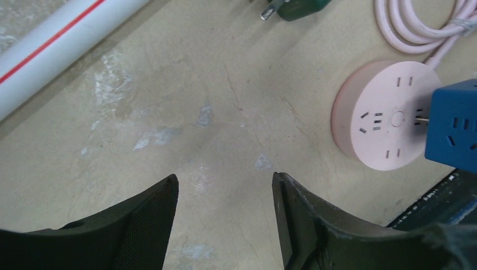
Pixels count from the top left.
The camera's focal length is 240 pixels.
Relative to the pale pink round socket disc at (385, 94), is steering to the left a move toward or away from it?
away from
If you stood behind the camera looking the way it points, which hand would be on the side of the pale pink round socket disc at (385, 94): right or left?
right
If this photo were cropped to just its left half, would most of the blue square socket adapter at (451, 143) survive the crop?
no
